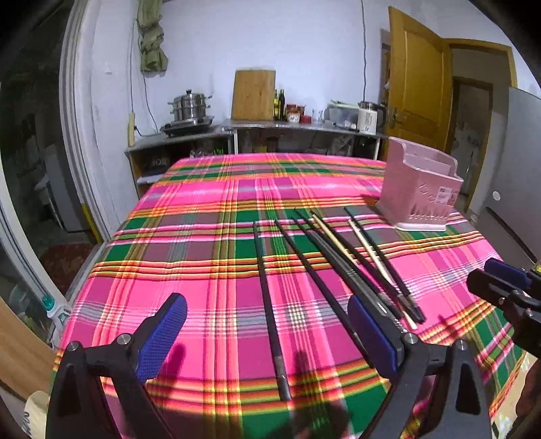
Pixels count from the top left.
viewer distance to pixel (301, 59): 1.217 metres
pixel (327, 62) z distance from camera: 1.226 metres
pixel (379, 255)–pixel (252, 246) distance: 0.171 metres
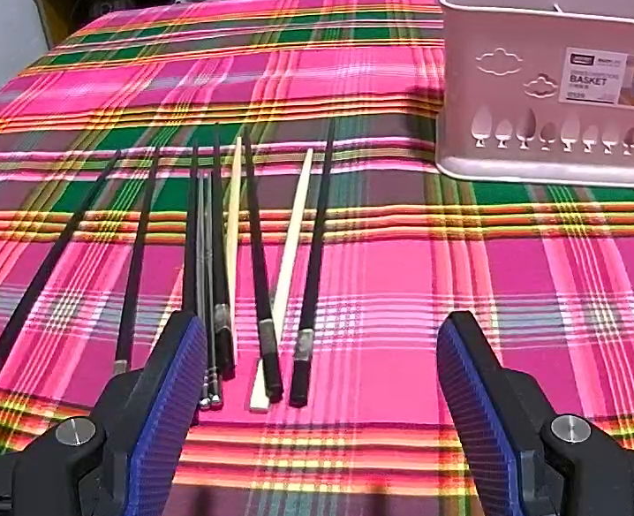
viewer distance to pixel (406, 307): 0.259 metres
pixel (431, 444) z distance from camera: 0.205 metres
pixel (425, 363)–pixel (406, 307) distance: 0.034 metres
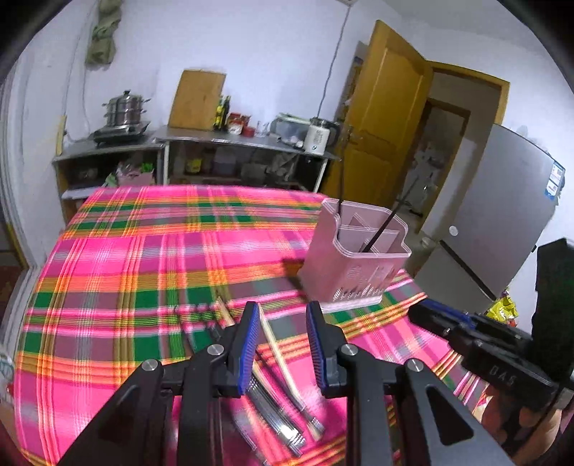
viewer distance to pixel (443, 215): 2.418 metres
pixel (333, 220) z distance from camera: 0.284 metres
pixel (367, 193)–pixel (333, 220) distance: 1.795 metres
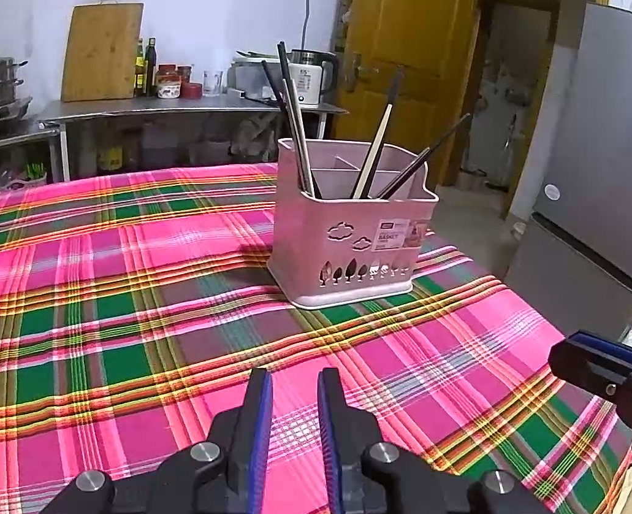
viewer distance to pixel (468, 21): 1.705 metres
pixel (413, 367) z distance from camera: 0.313 metres
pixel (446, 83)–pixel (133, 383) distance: 2.121 metres
